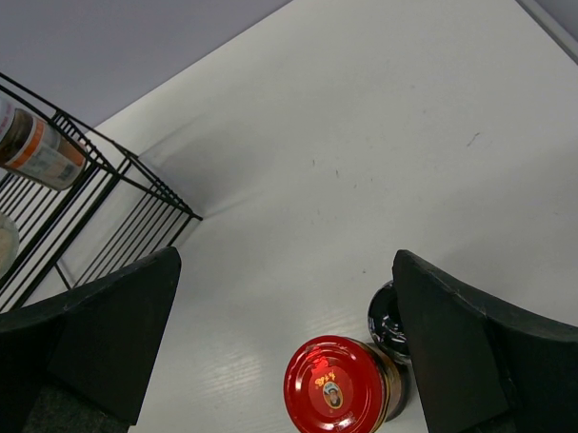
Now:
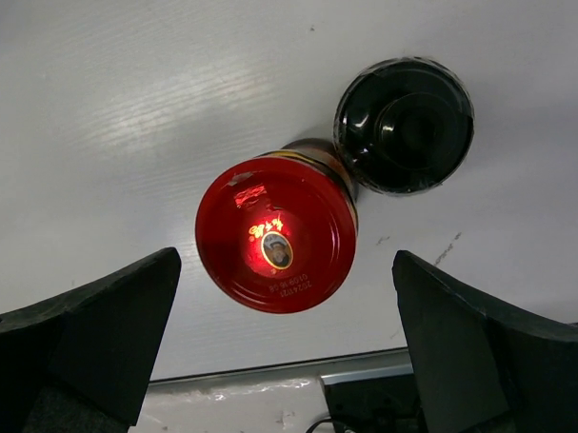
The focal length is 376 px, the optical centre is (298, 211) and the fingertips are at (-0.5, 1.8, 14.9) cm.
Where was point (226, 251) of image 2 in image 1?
[302, 400]
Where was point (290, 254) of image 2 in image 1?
[341, 397]
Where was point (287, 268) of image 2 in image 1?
[339, 408]
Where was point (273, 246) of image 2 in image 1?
[330, 392]
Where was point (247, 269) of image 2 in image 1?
[315, 412]
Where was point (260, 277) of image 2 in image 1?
[323, 417]
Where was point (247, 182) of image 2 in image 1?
[313, 351]
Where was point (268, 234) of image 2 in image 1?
[326, 383]
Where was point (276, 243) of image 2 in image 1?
[332, 389]
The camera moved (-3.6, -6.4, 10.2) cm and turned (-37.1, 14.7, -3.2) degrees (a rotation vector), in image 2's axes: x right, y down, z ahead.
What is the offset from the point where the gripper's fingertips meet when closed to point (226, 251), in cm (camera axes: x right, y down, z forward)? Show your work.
Match in image 1: (302, 400)
Lens distortion: small
Corrected for the turn = (302, 400) rotated by (37.1, -14.7, 3.2) degrees = (201, 140)
Parallax in y = 140 - 251 = -111 px
Pixels from centre = 140 - 211 = -71 px
Depth = (focal length · move down - pixels from centre · move ahead) / parallax = (376 · (-6.4) - (-71) · 10.2) / (-111) = (-2406.4 - (-724.2)) / (-111) = -1682.2 / (-111) = 15.2 cm
Right of the camera = (x - centre x) · depth / focal length = (226 - 298) · 15.2 / 376 = -2.9 cm
Down from the camera = (y - centre y) · depth / focal length = (251 - 211) · 15.2 / 376 = 1.6 cm
From the fingertips = (right, down, depth) - fingertips = (-2.9, 1.6, 15.2) - (-0.5, 1.8, 14.9) = (-2.4, -0.2, 0.3) cm
Between the fingers? maybe
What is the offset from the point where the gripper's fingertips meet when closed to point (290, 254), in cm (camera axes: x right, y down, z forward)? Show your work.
Match in image 1: (341, 397)
Lens distortion: small
Corrected for the turn = (341, 397) rotated by (37.1, -14.7, 3.2) degrees = (238, 138)
Parallax in y = 138 - 254 = -116 px
Pixels from centre = 138 - 211 = -73 px
Depth = (focal length · move down - pixels from centre · move ahead) / parallax = (376 · (-6.4) - (-73) · 10.2) / (-116) = (-2406.4 - (-744.6)) / (-116) = -1661.8 / (-116) = 14.3 cm
Right of the camera = (x - centre x) · depth / focal length = (290 - 298) · 14.3 / 376 = -0.3 cm
Down from the camera = (y - centre y) · depth / focal length = (254 - 211) · 14.3 / 376 = 1.6 cm
From the fingertips = (right, down, depth) - fingertips = (-0.3, 1.6, 14.3) - (-0.5, 1.8, 14.9) = (0.2, -0.2, -0.6) cm
Between the fingers? yes
